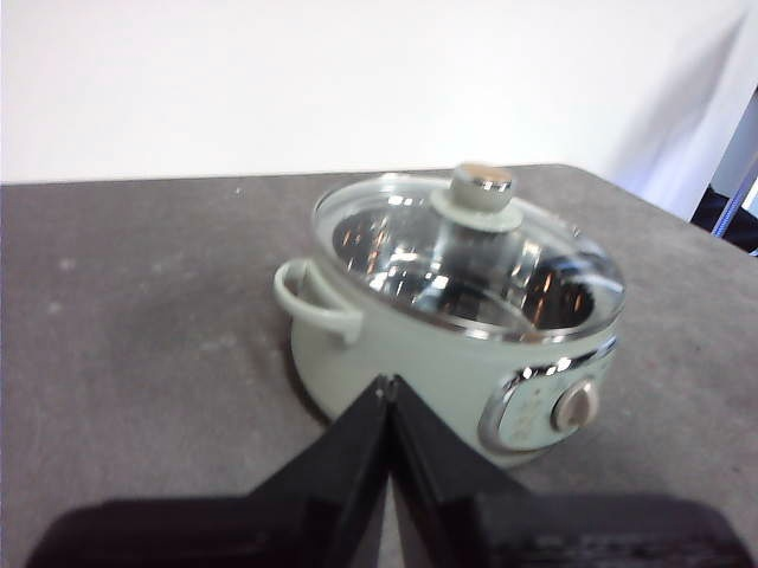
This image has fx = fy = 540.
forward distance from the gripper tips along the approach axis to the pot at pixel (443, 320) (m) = 0.18
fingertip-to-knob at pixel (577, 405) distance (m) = 0.26
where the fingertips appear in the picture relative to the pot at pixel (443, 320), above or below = below
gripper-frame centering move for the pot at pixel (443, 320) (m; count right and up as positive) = 0.03, -0.06
